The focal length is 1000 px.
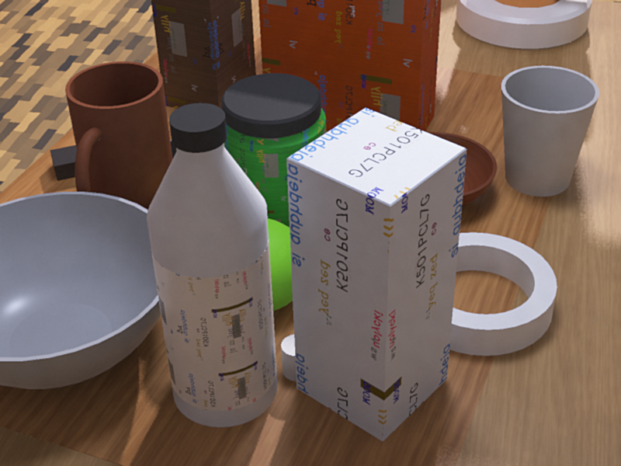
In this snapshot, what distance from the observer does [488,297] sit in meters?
0.727

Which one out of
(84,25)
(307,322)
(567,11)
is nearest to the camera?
(307,322)

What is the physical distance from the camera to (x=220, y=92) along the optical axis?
0.921 metres

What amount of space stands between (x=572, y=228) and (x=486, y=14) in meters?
0.322

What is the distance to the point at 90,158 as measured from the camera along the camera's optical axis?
30.01 inches

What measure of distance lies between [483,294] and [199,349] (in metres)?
0.236

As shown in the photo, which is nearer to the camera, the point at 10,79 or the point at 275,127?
the point at 275,127

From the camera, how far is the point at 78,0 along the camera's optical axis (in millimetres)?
2719

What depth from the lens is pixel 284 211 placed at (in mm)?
746

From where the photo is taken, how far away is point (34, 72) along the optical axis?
2.397 m

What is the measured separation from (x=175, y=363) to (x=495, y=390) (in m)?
0.209

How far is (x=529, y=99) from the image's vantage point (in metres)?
0.835

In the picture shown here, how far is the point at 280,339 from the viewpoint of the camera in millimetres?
697

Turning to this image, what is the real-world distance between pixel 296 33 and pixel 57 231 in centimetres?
27.6

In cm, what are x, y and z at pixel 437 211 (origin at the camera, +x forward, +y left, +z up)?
(55.6, -7.0, 1.2)

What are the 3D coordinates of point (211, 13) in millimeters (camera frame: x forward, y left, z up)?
(869, 86, 190)

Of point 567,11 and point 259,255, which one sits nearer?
point 259,255

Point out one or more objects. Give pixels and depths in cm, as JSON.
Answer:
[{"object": "bottle", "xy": [213, 276], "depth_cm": 55.9}, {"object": "bowl", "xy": [72, 286], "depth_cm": 73.4}]
